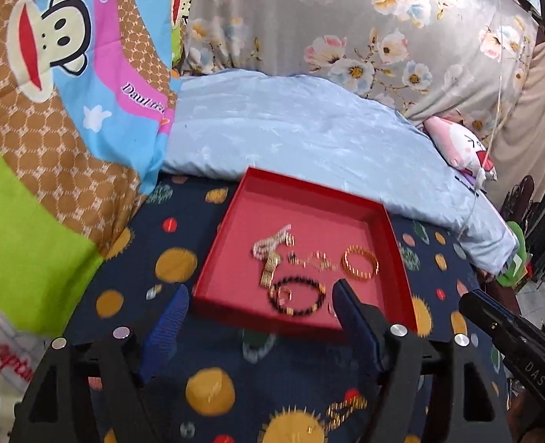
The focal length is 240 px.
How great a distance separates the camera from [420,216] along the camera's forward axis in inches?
17.79

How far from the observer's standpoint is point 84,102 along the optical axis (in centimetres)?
26.9

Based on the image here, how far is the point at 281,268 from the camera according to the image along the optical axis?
0.302m

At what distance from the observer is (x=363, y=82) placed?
95.5 cm

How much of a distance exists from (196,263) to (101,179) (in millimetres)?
186

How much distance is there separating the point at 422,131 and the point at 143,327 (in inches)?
53.28

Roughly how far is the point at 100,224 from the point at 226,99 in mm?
547

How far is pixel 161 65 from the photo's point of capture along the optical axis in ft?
1.556

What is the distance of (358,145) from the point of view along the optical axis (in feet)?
2.005

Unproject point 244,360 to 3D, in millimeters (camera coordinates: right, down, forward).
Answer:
(-26, 136, 205)

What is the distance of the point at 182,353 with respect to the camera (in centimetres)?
19.5

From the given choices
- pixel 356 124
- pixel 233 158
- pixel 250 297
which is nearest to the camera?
pixel 250 297

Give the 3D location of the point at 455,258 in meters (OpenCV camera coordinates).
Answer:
(0.404, 0.083, 0.410)

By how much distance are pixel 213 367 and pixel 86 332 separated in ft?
0.464

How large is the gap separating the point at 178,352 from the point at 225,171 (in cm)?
28.2

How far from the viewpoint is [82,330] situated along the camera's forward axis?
17.4cm

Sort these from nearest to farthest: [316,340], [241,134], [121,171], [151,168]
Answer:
[316,340] → [121,171] → [151,168] → [241,134]

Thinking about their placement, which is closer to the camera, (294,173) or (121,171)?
(121,171)

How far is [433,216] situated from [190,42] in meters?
1.050

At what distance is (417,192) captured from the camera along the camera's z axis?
50.3 cm

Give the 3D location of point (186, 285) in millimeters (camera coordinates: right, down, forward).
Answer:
(-97, 72, 252)

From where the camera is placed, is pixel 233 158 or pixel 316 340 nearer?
pixel 316 340

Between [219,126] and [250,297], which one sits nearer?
[250,297]
